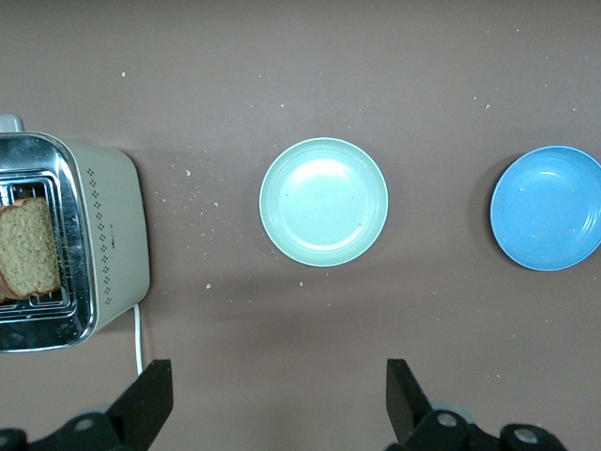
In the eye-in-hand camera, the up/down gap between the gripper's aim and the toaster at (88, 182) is 9.4 centimeters up.
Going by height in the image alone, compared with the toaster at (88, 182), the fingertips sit lower.
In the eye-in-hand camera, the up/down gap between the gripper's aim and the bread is 1.8 centimeters up.
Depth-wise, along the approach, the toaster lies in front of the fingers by 26.9 centimeters.
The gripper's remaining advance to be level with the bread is 23.0 centimeters.
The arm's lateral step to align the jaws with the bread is 28.9 centimeters left.
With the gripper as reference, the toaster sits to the left.
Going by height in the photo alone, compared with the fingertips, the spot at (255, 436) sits lower.
